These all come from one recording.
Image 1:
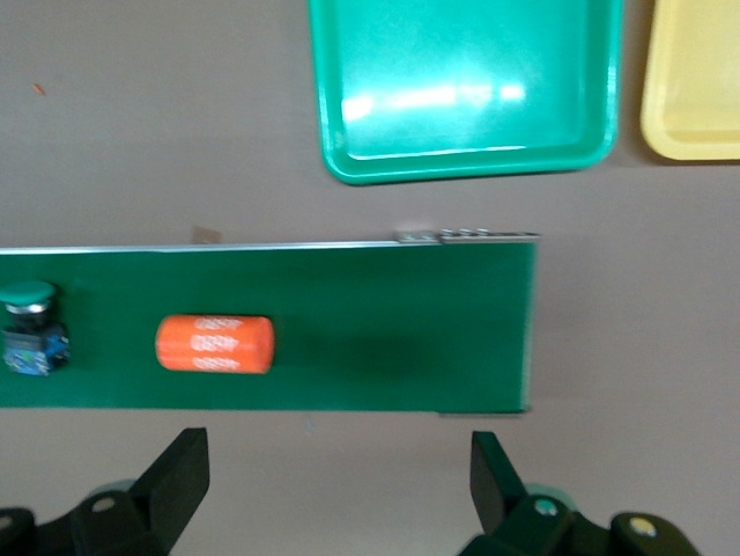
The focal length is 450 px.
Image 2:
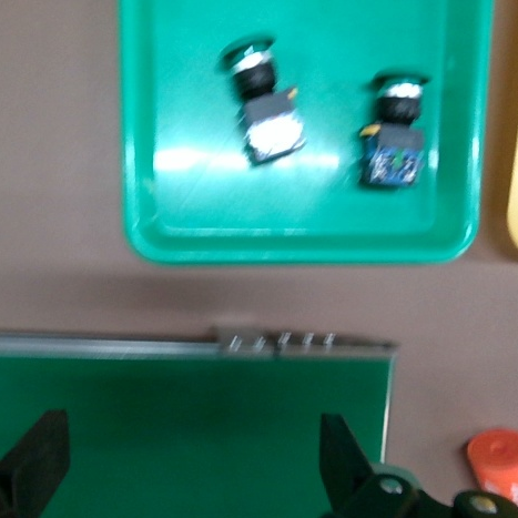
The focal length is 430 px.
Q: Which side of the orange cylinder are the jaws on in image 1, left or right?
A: Right
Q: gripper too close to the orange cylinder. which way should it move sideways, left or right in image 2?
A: Left
